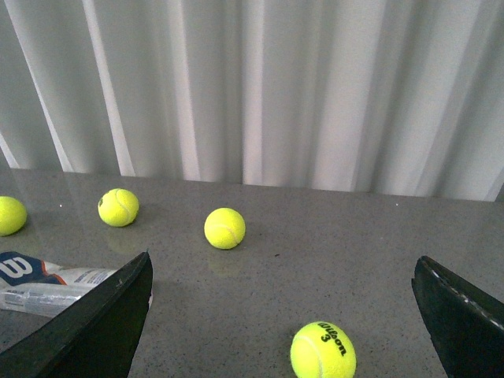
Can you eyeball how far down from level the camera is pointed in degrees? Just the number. 30
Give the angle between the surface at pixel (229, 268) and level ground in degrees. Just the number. 0
